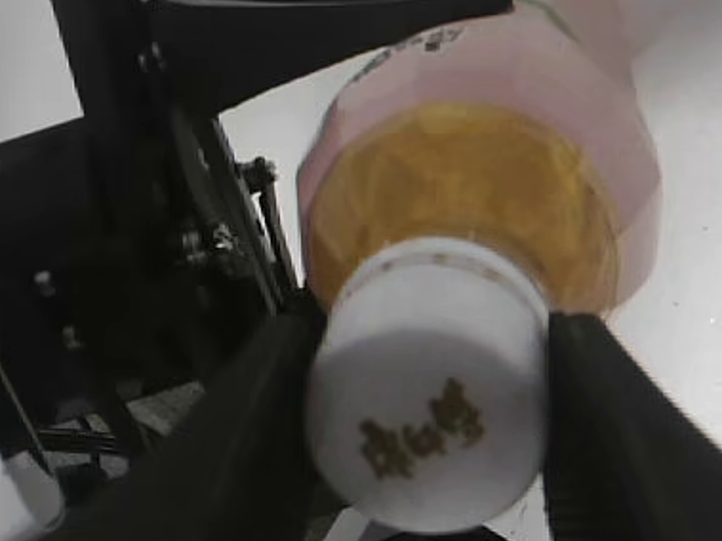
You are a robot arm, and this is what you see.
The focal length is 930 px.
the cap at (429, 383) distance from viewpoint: 11.0 cm
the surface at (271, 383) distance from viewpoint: 10.0 cm
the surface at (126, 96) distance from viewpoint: 20.1 cm
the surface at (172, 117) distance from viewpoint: 20.4 cm
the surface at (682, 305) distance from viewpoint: 31.9 cm
